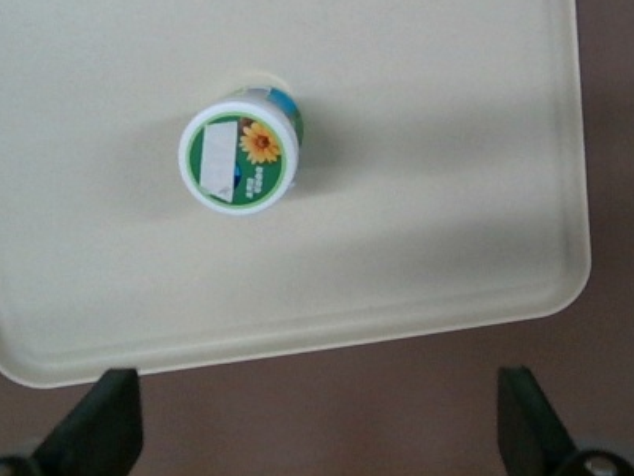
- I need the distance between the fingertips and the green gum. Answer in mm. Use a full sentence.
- The gap from the gripper tips to the green gum is around 145 mm.
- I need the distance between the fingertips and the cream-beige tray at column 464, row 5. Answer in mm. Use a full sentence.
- The gap from the gripper tips to the cream-beige tray is around 251 mm.
